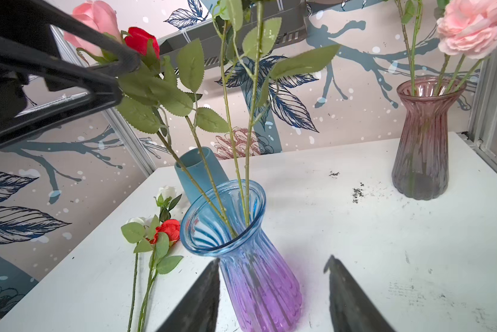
If the camera rolled a half turn around its lens axis, which side of the image would the vase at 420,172 be on, left or right? Answer: left
Which fits the blank to make this false, farther from or closer to: 'the vase is ___ the camera than the pink rose at 482,10'? Answer: closer to
Which way should the vase slide to reach the farther side edge of the photo, left or right? Answer: left
Someone says the vase is farther from the camera than the pink rose at 482,10. Are they right? Answer: yes
